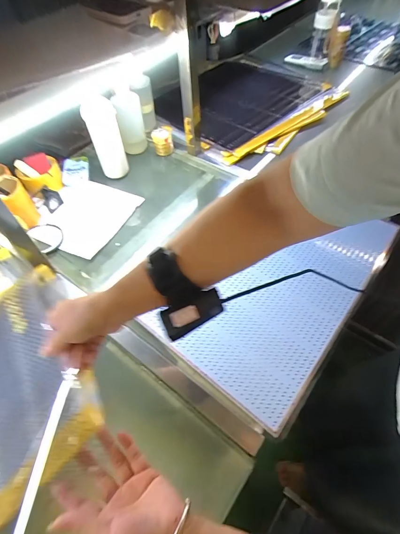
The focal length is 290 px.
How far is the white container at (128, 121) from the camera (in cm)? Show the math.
Edges: (122, 89), (140, 153)
Real size: about 17.8 cm
Size in the image = sqrt((140 - 122)^2 + (153 - 89)^2) = 66 px
Distance from the camera = focal length * real size / size in the image = 290 * 17.8 / 66 = 78.2 cm
